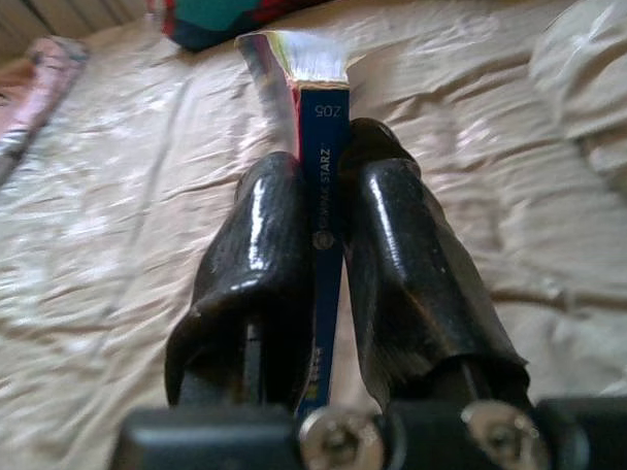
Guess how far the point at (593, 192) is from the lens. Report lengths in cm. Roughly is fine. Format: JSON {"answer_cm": 39}
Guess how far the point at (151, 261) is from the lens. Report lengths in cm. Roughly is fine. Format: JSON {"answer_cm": 51}
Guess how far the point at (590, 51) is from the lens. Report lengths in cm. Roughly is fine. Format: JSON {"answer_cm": 39}
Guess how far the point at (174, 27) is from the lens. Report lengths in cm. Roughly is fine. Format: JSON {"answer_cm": 90}
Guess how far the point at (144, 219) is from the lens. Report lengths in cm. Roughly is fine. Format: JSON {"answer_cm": 57}
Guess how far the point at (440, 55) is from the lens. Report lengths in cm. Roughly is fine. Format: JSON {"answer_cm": 63}
